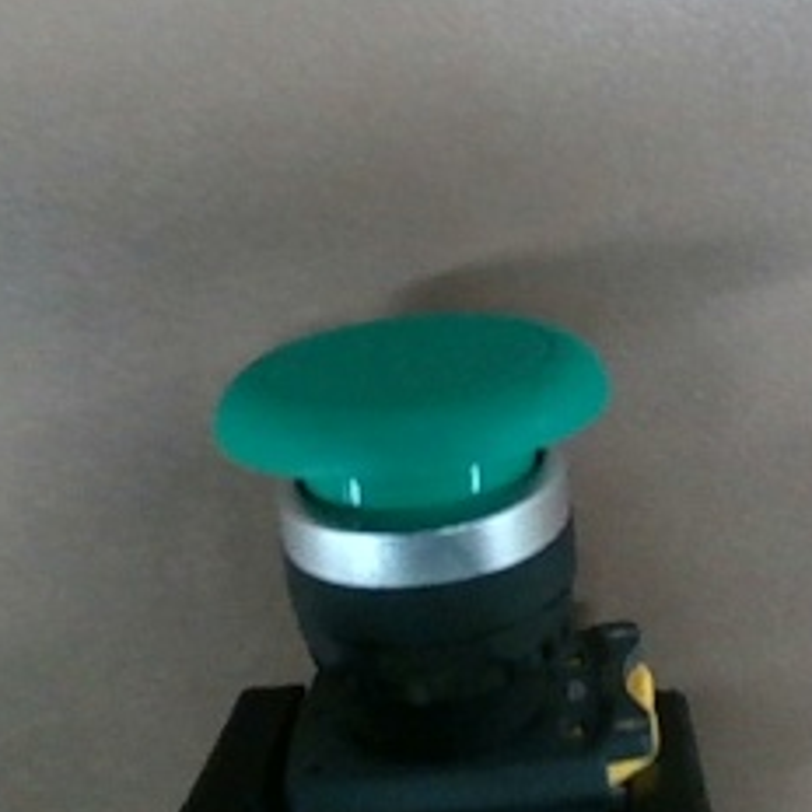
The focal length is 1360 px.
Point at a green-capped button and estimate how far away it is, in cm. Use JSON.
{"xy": [414, 421], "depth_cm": 13.2}
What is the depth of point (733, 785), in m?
0.169
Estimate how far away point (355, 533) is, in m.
0.132
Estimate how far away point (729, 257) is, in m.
0.156
